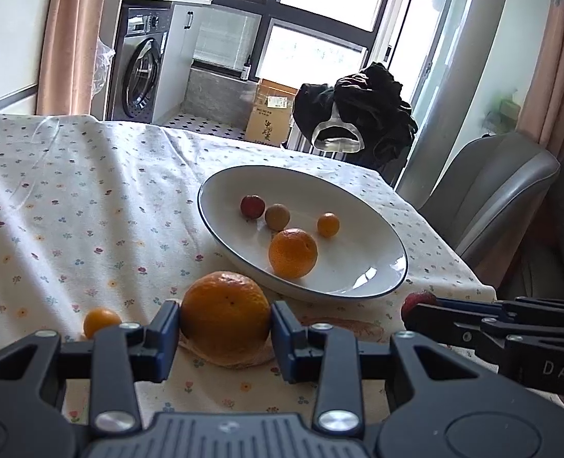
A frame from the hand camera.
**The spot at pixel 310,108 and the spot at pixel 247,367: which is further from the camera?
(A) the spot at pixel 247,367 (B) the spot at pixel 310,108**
(B)

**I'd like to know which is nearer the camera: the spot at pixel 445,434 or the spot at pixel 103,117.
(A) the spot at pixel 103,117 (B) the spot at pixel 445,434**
(B)

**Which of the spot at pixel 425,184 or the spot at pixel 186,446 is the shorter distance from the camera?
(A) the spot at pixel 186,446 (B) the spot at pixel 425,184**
(A)

